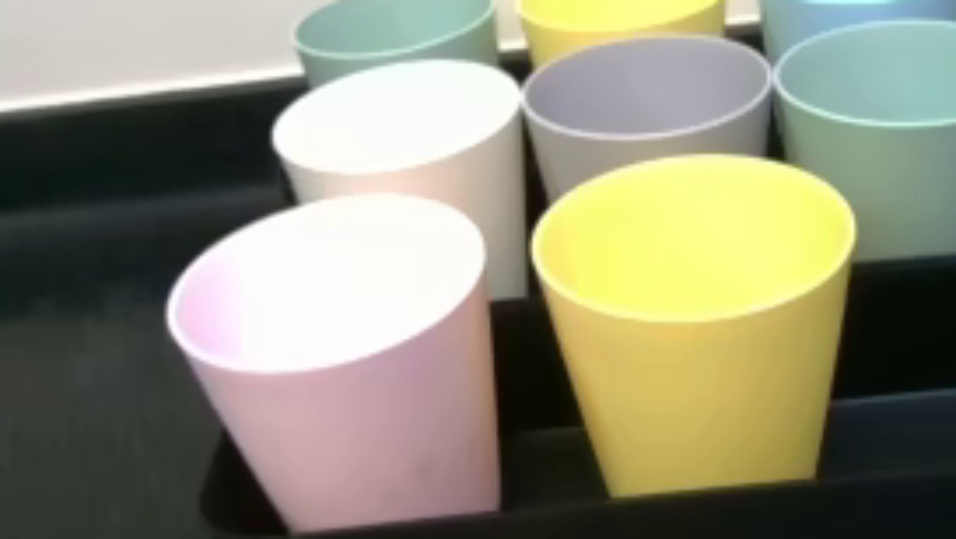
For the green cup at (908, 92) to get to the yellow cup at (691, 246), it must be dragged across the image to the left.
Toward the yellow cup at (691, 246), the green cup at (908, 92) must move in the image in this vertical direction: down.
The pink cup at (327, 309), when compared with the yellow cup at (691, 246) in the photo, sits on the left.
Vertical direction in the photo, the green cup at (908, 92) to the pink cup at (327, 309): down.
